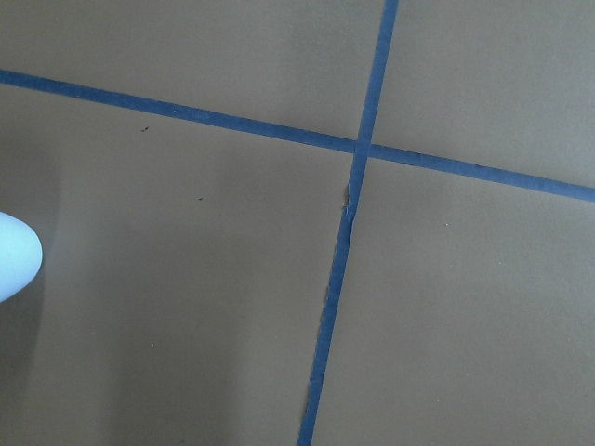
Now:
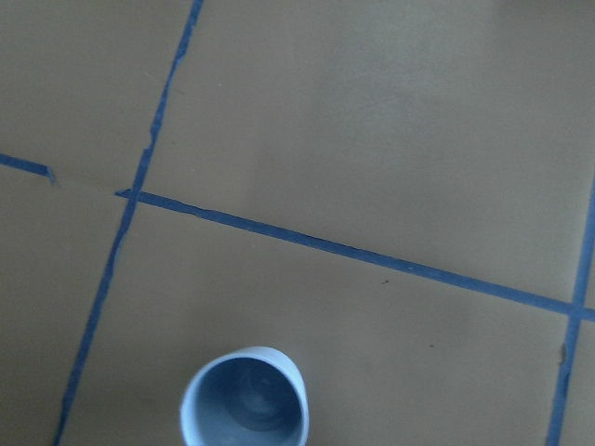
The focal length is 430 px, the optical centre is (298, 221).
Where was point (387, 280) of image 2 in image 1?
[147, 126]
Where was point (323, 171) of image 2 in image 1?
out of view
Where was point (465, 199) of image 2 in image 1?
[236, 25]
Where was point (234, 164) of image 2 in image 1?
out of view
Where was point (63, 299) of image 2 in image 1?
out of view
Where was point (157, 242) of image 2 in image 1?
out of view
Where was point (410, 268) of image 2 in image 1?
[173, 112]
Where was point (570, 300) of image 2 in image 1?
[356, 137]
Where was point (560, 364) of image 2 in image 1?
[343, 208]
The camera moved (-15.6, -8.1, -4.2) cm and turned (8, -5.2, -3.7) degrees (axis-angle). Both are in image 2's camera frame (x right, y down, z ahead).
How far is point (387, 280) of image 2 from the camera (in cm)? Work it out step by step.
In image 1: (147, 126)
Lens distortion: small
With the camera's turn undone = (147, 126) rotated by (-8, 5.2, 3.7) degrees = (197, 181)
Parallax in x = 197 - 387 = -190 px
Pixels from centre = 197 - 298 = -101 px
Depth = (focal length * move right - pixels from centre * move ahead) / parallax = (430 * (-15.6) - (-101) * (-4.2)) / (-190) = (-6708 - 424.2) / (-190) = -7132.2 / (-190) = 37.5 cm
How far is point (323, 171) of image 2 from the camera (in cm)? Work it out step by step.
In image 1: out of view, so can't triangulate
Estimated depth: about 39.2 cm
